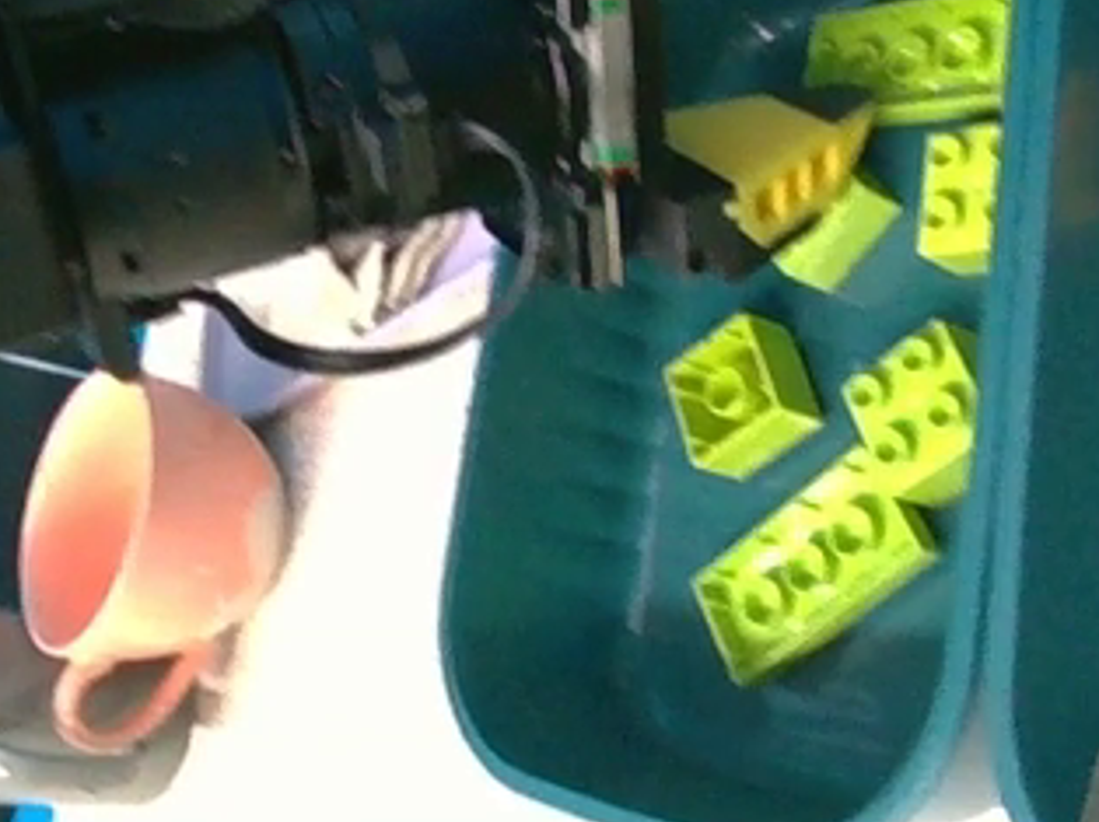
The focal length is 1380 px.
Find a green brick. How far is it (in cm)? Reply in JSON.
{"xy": [747, 407], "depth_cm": 36.7}
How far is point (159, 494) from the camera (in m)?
0.518
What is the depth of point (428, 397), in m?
0.520
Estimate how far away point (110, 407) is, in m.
0.588
